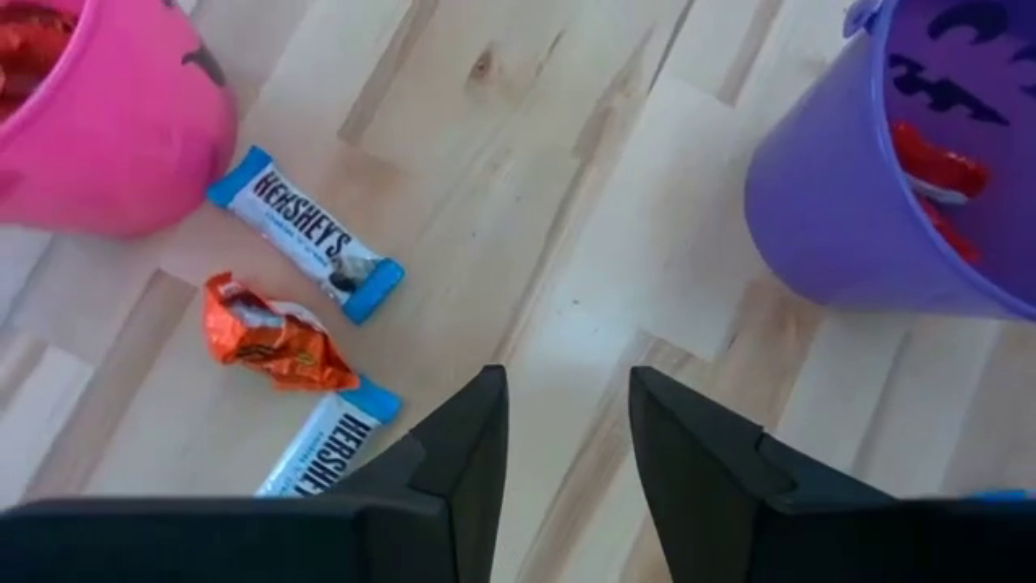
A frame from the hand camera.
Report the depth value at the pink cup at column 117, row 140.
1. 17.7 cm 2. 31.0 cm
1
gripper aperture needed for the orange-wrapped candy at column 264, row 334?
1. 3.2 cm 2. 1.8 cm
1
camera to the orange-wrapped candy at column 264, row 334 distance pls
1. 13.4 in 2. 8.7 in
2
